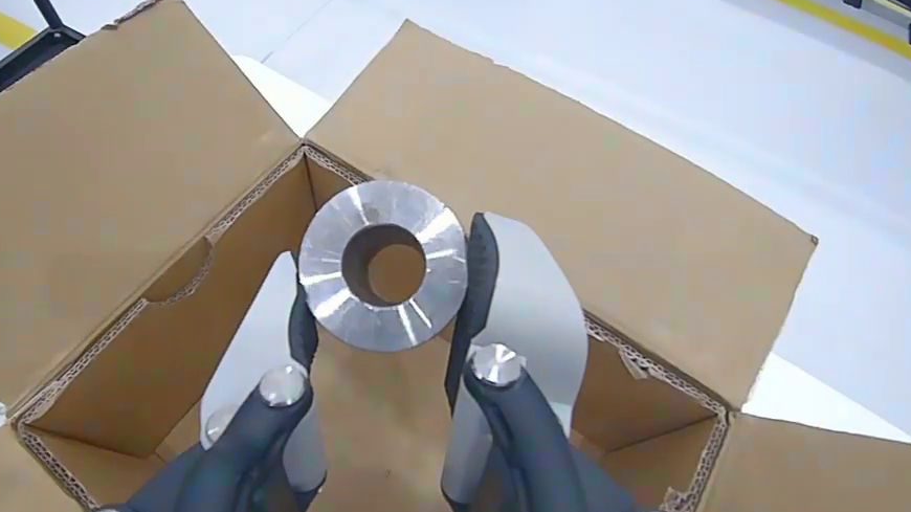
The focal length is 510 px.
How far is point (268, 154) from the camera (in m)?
0.330
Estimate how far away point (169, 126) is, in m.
0.297
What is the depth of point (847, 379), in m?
1.060
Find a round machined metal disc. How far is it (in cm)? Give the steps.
Pixel: (370, 217)
Endpoints: (382, 181), (382, 351)
Size in the image = 351 - 181 = 170 px
Physical size ≈ 3.6 cm
Depth = focal length · physical size / size in the image = 510 · 3.6 / 170 = 10.8 cm
